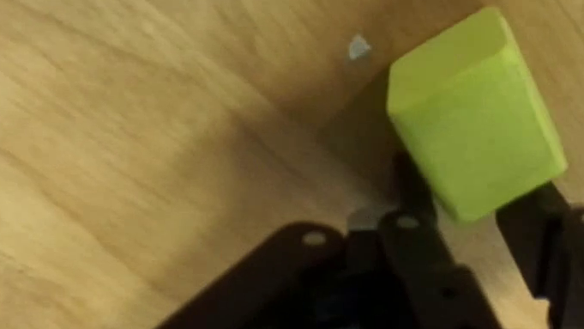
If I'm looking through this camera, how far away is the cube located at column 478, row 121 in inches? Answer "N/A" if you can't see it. 5.0 in or so.
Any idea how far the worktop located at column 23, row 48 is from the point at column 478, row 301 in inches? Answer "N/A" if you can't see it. Around 4.7 in, point to point.
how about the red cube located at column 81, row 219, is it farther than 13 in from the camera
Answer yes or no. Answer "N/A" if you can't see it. N/A
